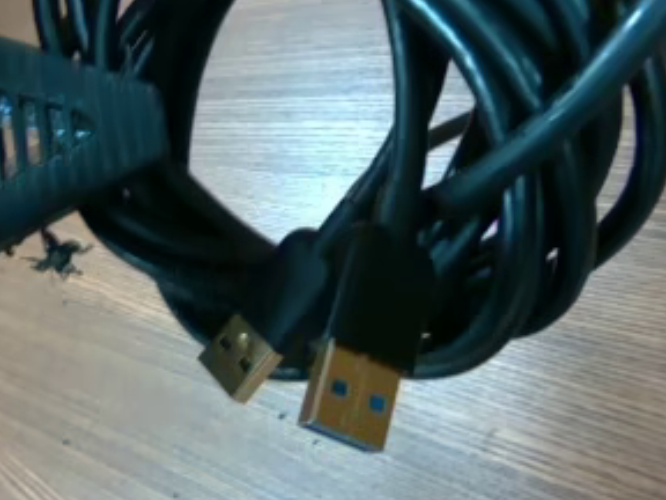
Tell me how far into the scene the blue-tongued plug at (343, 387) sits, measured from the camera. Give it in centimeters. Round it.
12 centimeters, roughly.
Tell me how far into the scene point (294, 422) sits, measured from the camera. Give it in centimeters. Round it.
36 centimeters, roughly.
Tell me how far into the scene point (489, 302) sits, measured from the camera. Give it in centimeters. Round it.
13 centimeters, roughly.
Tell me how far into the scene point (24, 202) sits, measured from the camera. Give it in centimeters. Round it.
14 centimeters, roughly.
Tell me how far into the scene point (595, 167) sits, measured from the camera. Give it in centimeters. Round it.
13 centimeters, roughly.
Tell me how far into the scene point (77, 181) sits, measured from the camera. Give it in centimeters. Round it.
14 centimeters, roughly.
